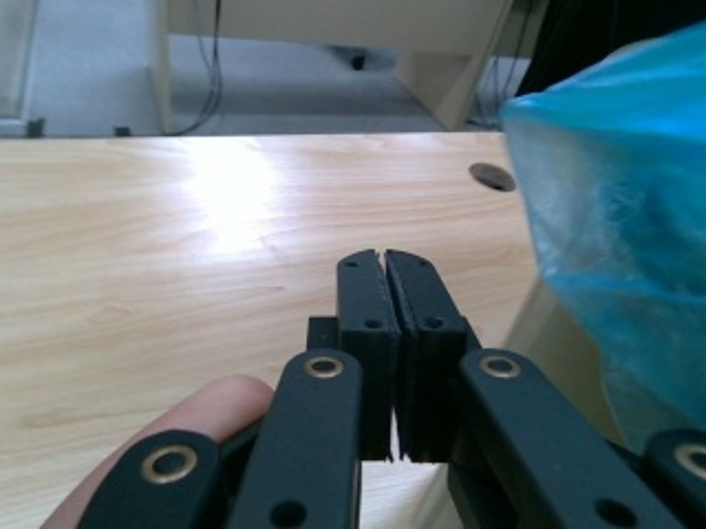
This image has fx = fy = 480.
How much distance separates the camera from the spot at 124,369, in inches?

9.6 inches

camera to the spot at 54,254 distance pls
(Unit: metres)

0.289 metres

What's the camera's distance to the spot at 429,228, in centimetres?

39.1 centimetres

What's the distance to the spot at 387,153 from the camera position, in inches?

18.4 inches

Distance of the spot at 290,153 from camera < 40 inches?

Yes

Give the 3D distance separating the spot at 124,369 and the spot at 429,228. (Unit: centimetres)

24.7 centimetres

